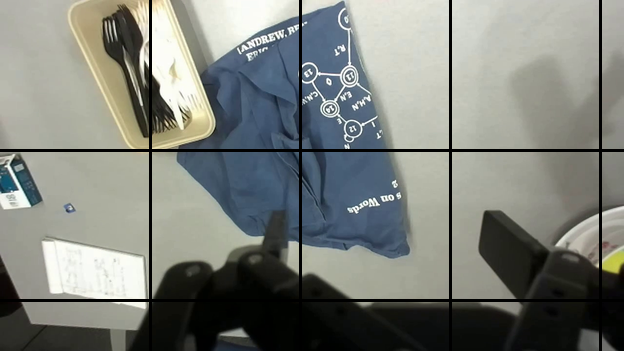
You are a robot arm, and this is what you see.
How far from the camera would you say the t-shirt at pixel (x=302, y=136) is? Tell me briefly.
Approximately 54cm.

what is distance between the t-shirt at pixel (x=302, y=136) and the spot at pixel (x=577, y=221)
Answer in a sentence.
It comes to 44cm.

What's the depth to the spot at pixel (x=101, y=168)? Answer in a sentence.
The camera is 64cm from the spot at pixel (x=101, y=168).

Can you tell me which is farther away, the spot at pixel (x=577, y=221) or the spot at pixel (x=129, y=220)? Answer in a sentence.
The spot at pixel (x=129, y=220) is deeper.

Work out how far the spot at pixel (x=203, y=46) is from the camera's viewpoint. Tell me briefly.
Around 53cm.

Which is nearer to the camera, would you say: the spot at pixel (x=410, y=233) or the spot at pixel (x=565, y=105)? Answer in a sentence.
That would be the spot at pixel (x=565, y=105).

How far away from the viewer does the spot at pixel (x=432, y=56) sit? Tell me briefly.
49cm or so.

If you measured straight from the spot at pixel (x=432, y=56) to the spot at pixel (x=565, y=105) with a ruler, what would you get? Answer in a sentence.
They're about 19cm apart.

